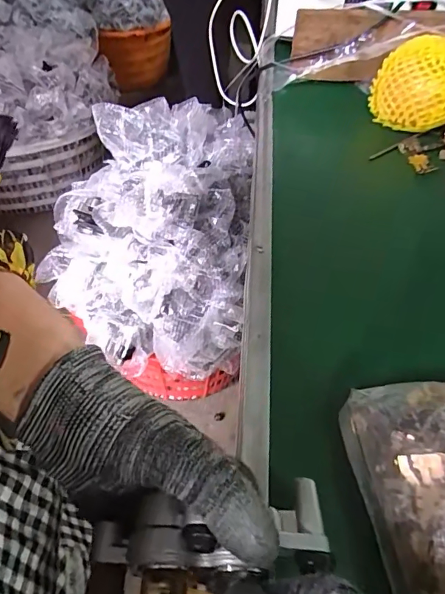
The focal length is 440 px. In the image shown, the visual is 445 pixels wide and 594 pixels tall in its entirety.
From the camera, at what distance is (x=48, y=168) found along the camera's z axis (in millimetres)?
1327

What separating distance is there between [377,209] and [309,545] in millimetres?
345

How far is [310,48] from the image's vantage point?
54.9 cm

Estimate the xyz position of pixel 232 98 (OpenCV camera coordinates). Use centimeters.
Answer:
(1.7, -35.3, 76.6)

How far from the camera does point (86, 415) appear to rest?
7.46 inches

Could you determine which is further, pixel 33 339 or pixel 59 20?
pixel 59 20

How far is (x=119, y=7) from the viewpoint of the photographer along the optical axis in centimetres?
172.8

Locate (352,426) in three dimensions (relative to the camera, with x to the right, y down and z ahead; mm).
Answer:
(83, 82, 298)

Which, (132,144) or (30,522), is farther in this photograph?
(132,144)

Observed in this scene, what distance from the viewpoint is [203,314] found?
75.3cm

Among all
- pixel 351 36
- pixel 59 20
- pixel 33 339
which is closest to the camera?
pixel 33 339

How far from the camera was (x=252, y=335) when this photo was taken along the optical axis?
0.347 metres

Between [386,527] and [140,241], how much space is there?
0.565 m

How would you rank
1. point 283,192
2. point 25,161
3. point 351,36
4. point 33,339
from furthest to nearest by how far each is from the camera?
1. point 25,161
2. point 351,36
3. point 283,192
4. point 33,339

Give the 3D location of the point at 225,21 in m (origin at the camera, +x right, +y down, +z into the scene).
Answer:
(0.004, -0.457, 0.706)

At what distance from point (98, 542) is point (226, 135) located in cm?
71.7

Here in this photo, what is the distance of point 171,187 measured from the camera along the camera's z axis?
68.3cm

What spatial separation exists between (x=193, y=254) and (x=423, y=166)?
0.372m

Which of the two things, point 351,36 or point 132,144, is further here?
point 132,144

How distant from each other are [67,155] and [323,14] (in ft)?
3.321

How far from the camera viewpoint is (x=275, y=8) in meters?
0.639

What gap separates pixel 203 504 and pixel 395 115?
47.0cm

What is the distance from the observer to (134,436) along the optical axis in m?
0.186
